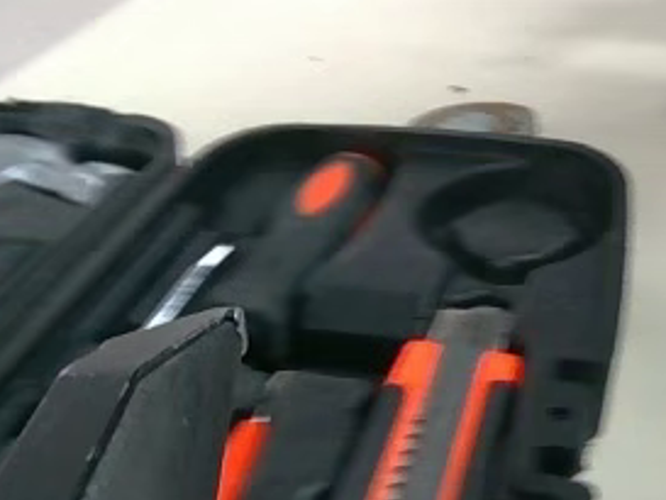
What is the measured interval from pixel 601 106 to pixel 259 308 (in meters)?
0.18

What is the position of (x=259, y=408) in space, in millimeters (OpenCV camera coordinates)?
(-16, 36, 221)

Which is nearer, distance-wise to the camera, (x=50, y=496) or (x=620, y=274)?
(x=50, y=496)

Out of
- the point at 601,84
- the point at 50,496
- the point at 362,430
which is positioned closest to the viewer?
the point at 50,496

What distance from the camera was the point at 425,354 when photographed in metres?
0.23

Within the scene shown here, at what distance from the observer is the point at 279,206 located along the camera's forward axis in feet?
0.96

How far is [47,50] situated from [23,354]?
0.28 m

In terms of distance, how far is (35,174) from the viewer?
32.5 cm

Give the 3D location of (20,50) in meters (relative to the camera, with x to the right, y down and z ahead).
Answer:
(-0.146, -0.095, 0.490)

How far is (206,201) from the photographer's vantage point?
30.1 cm

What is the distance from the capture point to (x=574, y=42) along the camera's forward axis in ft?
1.36

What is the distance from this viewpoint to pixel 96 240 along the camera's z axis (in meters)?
0.27

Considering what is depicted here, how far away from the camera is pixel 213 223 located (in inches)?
11.61

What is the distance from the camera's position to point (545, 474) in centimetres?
19.0

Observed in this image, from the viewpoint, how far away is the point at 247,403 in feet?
0.74

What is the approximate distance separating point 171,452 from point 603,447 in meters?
0.15

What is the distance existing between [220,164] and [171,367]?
8.97 inches

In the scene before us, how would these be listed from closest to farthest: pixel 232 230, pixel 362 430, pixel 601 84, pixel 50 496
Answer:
pixel 50 496, pixel 362 430, pixel 232 230, pixel 601 84

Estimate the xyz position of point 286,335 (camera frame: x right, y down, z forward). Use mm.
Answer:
(-11, 22, 250)

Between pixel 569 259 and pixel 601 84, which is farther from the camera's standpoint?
pixel 601 84

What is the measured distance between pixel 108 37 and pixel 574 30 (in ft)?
0.73

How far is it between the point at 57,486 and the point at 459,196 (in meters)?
0.23
